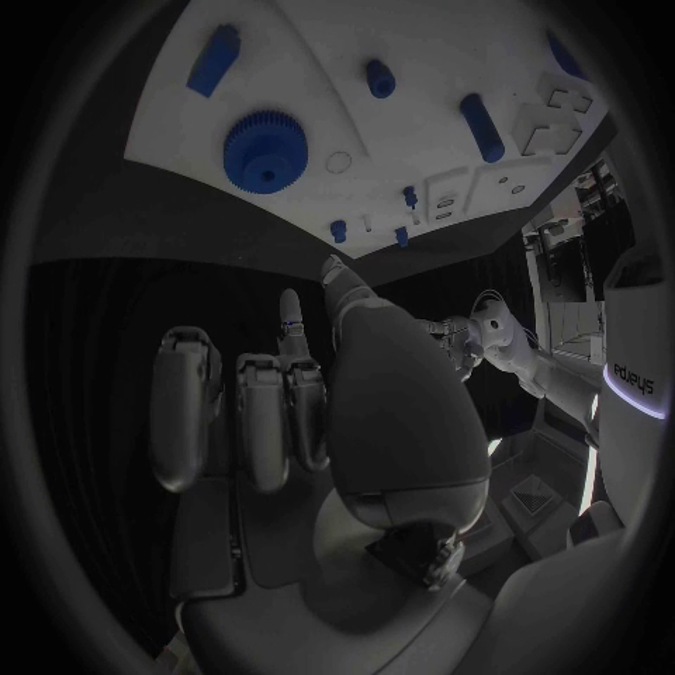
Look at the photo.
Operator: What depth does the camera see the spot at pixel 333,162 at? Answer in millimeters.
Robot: Estimated at 138 mm.
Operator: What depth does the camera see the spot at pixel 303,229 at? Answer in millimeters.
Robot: Estimated at 242 mm.
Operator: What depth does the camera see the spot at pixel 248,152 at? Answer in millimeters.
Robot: Estimated at 92 mm.
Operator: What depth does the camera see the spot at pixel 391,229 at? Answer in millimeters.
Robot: Estimated at 295 mm.
